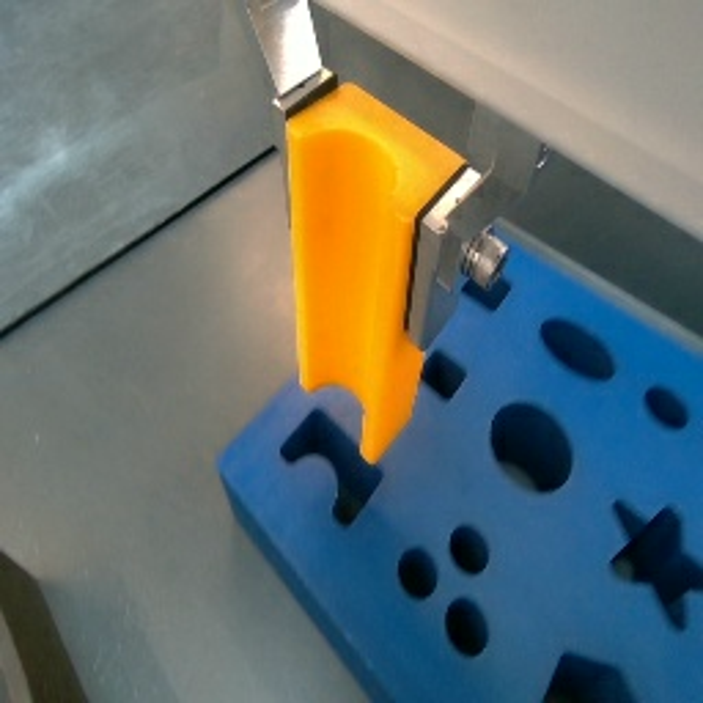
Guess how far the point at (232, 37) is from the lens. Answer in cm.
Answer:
45.7cm.
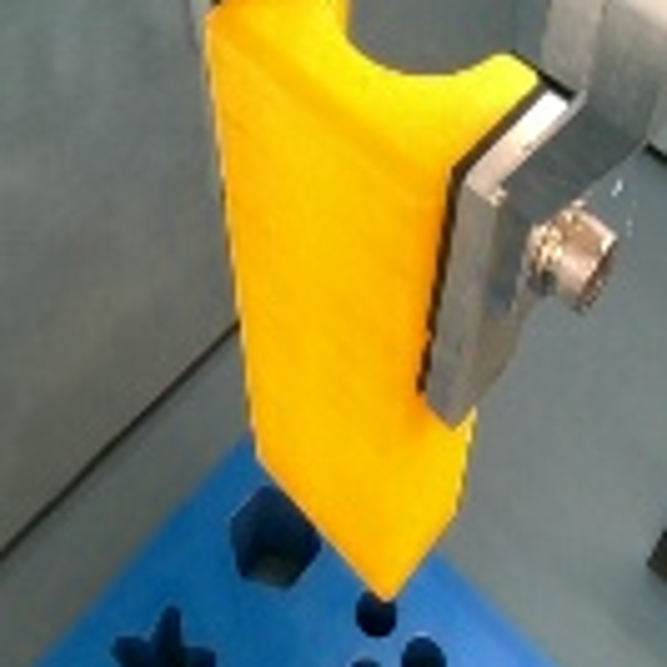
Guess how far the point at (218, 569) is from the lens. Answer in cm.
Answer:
35.2cm.
